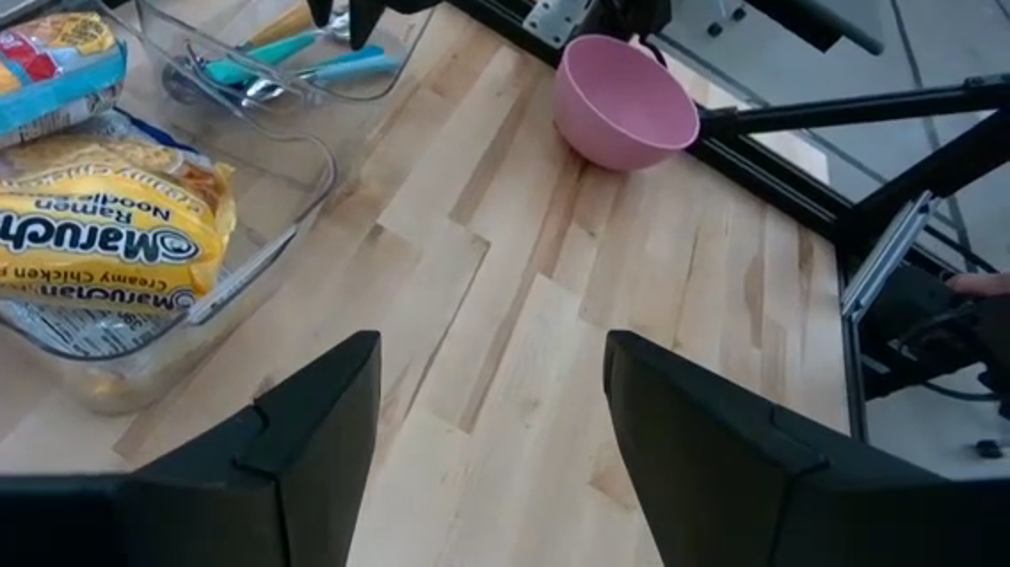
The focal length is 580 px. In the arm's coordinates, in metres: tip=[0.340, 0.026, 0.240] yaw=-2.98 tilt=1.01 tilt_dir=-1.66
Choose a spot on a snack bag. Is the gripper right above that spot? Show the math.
Snack bag: at (8, 87)
Spot straight below the gripper: (295, 547)
Error right in the image ≈ -0.177 m
Error up in the image ≈ 0.173 m
Image right, in the arm's axes = (cos(yaw), sin(yaw)) = (cos(-2.98), sin(-2.98)) = (-0.987, -0.161)
Image up, in the arm's axes = (-sin(yaw), cos(yaw)) = (0.161, -0.987)
Move = error right × image right + error up × image up = -0.177 × (-0.987, -0.161) + 0.173 × (0.161, -0.987) = (0.203, -0.142) m
Target = tip + move = (0.340, 0.026) + (0.203, -0.142) = (0.543, -0.116) m
Distance to move = √(0.203² + (-0.142)²) = 0.248 m
Lined up (within 0.02 m)? 0.248 ≥ 0.02, so no
